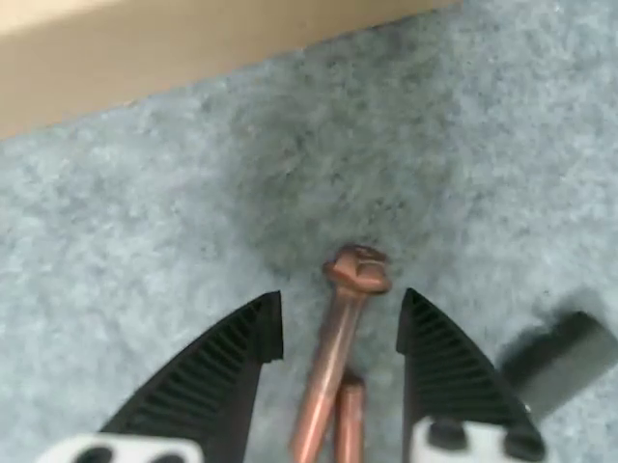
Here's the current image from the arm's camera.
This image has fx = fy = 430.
Q: Can you tell how far the copper bolt at <340, 338> is from the camera? Use centimeters.
A: 13.0
Q: Estimate the distance between the camera and the point at <328, 346>. Use centimeters.
A: 13.1
Q: quick q: the point at <46, 277> farther from cam than the point at <171, 415>? Answer yes or no.
A: Yes.
